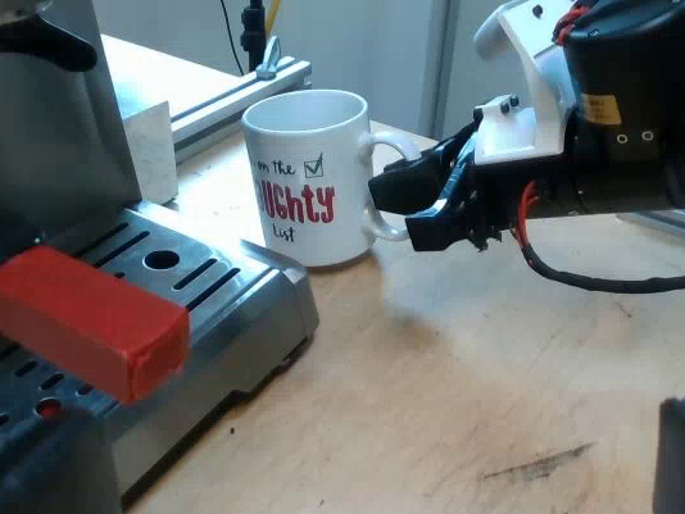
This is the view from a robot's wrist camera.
[request] The point at column 602, row 253 vs the pale scuffed wooden table seen at column 466, row 446: is the first one farther from the camera?
[reply] Yes
[request] The white ceramic mug seen at column 305, row 183 vs the point at column 482, row 476: is the first one farther from the camera?
[reply] Yes
[request] The point at column 631, row 330 vs the point at column 489, row 471: is the first one farther from the camera?
[reply] Yes
[request] The point at column 222, row 356 vs the point at column 216, row 168: is the first one farther from the camera?
[reply] No
[request] How far into the scene is the point at column 399, row 286, counting from the camera? Reply in plain English.
[reply] Depth: 52.2 cm.
[request] distance the white ceramic mug seen at column 305, row 183 and the pale scuffed wooden table seen at column 466, row 446
Reply in plain English.
[reply] Around 18.4 cm, point to point.
